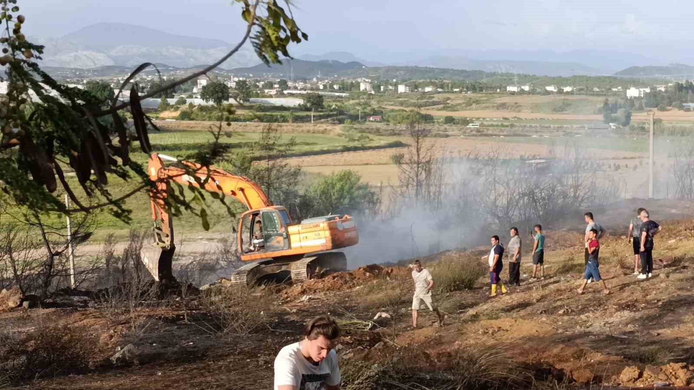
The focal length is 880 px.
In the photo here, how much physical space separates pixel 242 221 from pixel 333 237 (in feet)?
7.96

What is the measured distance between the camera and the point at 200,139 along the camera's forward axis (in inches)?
2501

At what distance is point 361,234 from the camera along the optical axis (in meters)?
41.7

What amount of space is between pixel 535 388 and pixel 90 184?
18.8 ft

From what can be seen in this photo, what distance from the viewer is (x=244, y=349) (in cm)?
1372

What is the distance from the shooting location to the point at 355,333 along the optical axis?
1400 centimetres

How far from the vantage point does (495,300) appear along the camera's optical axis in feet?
59.0

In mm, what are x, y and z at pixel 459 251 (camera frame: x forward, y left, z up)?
(30641, -3907, -1972)

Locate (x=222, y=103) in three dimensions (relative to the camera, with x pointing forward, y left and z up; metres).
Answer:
(5.47, 0.78, 0.57)

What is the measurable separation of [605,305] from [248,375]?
7.90 metres

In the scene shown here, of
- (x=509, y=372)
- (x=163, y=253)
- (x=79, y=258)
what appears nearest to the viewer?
(x=509, y=372)

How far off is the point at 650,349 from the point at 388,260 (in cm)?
2426

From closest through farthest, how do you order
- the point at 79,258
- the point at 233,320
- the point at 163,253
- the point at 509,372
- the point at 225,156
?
the point at 225,156, the point at 509,372, the point at 233,320, the point at 163,253, the point at 79,258

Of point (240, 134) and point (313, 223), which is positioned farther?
point (313, 223)

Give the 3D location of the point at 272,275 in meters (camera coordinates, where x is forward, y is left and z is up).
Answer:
(23.67, 2.01, -2.18)

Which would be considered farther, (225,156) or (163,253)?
(163,253)

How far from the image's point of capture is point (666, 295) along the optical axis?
56.2 ft

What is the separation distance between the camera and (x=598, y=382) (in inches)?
410

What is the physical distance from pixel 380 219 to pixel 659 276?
26241mm

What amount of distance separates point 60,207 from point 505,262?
2231cm

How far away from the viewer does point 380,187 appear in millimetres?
55312

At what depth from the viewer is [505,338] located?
13.4 meters

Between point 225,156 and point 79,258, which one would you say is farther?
point 79,258
